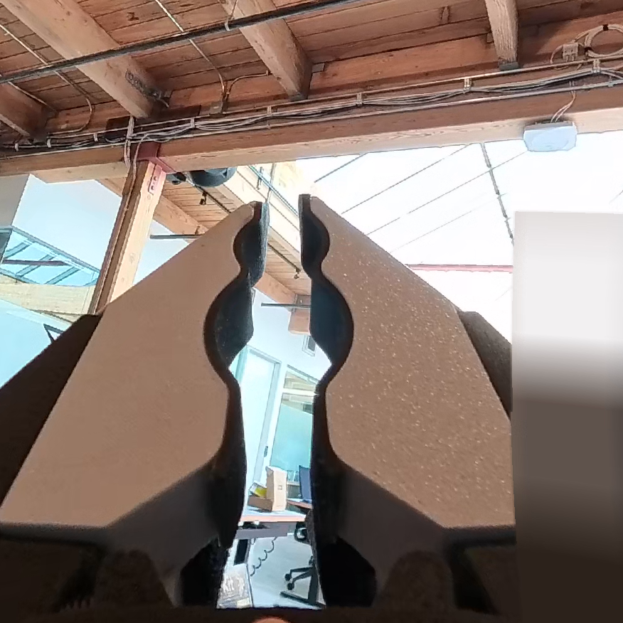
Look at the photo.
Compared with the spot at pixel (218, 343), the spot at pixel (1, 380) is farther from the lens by 438.2 cm.
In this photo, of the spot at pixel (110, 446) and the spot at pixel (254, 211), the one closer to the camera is the spot at pixel (110, 446).
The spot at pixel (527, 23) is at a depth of 294.7 cm.
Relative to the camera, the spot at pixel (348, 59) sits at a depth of 342.8 cm.
